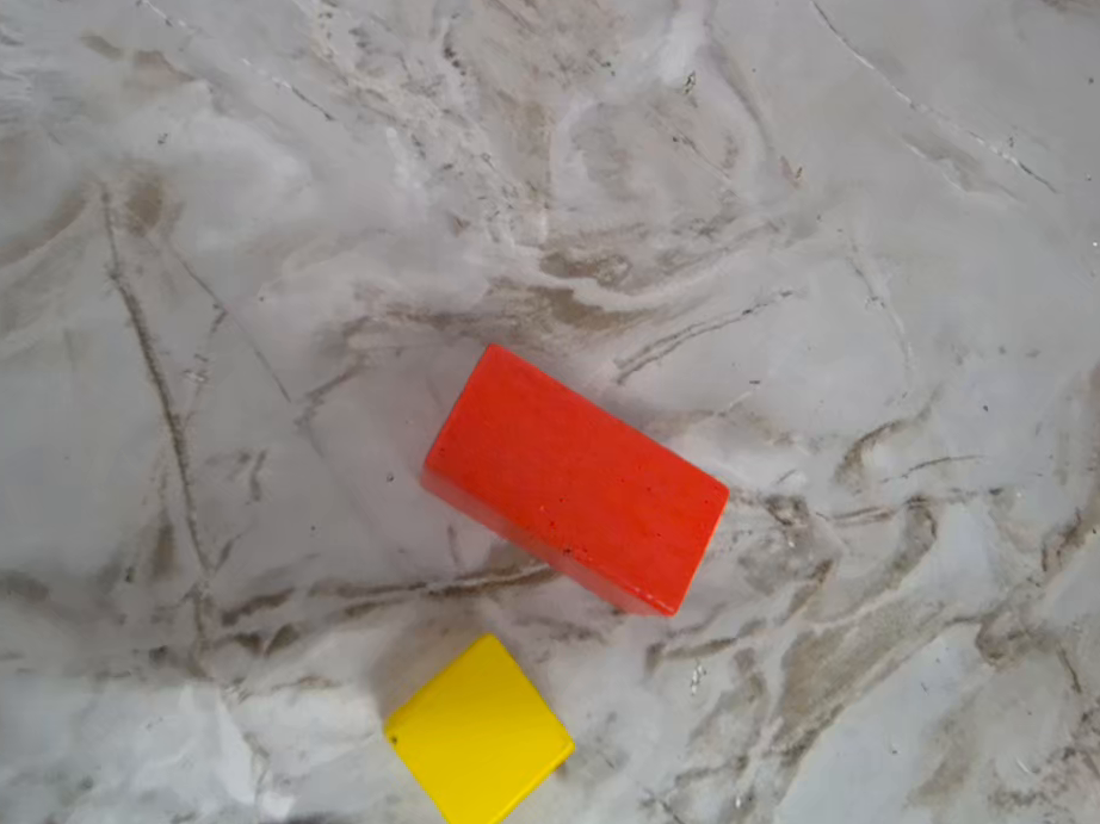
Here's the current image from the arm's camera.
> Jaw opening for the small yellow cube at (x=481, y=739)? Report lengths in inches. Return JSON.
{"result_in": 1.2}
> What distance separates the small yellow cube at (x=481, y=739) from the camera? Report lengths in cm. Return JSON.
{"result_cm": 17.2}
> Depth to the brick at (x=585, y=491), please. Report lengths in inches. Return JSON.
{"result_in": 6.7}
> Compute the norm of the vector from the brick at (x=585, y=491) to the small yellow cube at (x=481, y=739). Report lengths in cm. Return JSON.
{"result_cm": 5.4}
